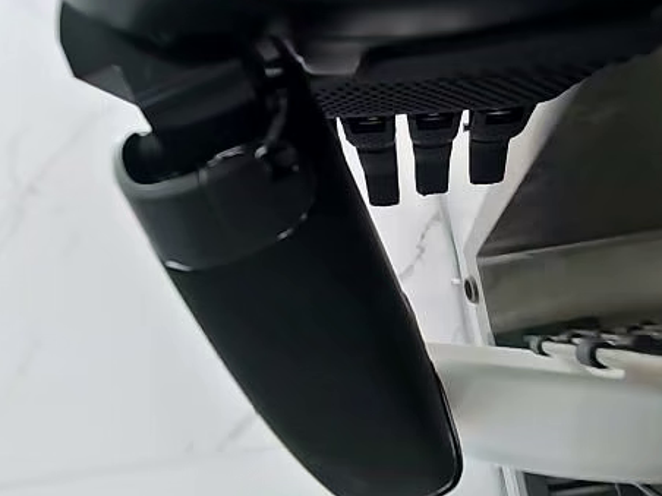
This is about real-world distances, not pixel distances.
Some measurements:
Between the spot at (274, 332) and the spot at (136, 170), the distance is twenty-eight millimetres.
Of the two, the spot at (634, 477) and the spot at (274, 332), the one nearest the camera is the spot at (274, 332).
From the lens, the spot at (136, 170) is about fifty-eight millimetres away.
In camera coordinates, the spot at (284, 199) has a depth of fifty-six millimetres.
From the lens, the spot at (56, 264) is about six hundred one millimetres away.
